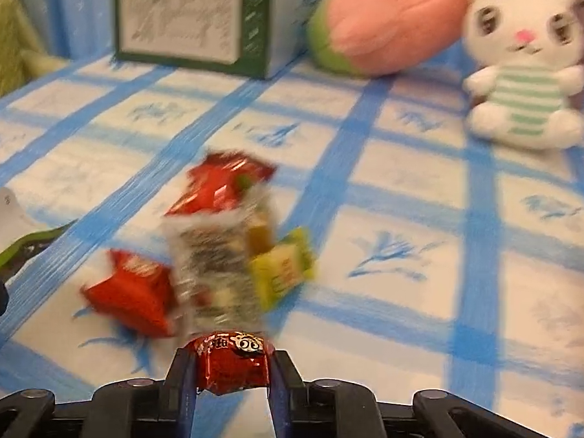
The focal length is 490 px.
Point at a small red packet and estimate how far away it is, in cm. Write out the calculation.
Position in the image: (231, 358)
Opposite edges: (226, 331), (236, 390)
Size in pixels = sqrt((236 - 226)^2 + (390 - 331)^2) = 60 px
Actual size ≈ 1.8 cm
Distance = focal length * actual size / size in pixels = 490 * 1.8 / 60 = 14.7 cm
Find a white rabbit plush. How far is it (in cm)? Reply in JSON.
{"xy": [529, 36], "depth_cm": 35.7}
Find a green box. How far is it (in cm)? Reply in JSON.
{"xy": [224, 16], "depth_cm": 48.8}
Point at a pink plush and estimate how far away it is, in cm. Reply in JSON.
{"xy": [385, 22], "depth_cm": 47.0}
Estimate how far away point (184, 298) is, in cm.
22.5
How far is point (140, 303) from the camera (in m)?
0.220
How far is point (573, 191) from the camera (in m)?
0.357
